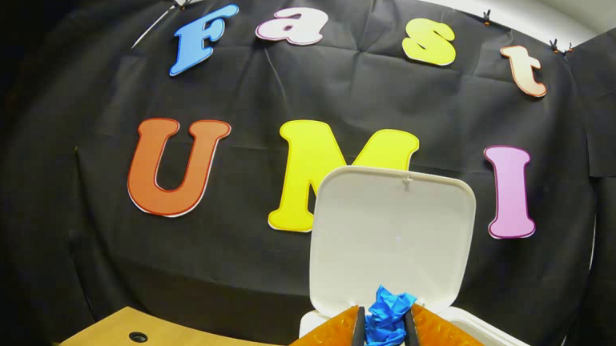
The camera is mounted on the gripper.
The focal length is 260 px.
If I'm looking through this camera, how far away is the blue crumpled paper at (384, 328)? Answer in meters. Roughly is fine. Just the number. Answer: 0.11
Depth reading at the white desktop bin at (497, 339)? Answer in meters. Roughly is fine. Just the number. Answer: 0.14
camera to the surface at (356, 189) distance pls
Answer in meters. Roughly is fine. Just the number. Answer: 0.25
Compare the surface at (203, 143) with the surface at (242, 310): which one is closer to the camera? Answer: surface at (242, 310)
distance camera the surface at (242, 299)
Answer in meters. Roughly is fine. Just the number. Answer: 0.51
